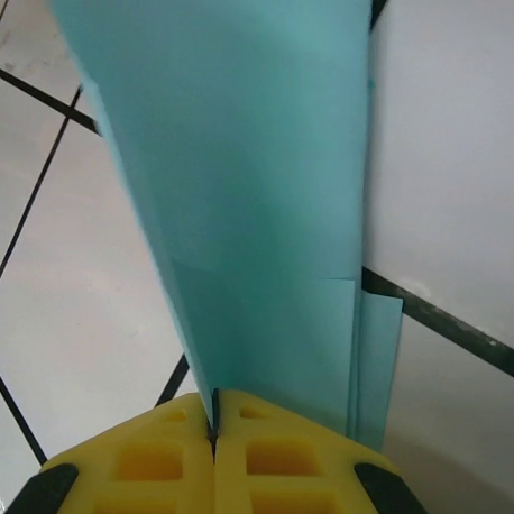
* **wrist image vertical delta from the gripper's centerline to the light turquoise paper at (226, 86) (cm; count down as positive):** -6.0
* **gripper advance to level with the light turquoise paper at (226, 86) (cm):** 4.9
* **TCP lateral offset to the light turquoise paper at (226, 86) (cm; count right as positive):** +0.3
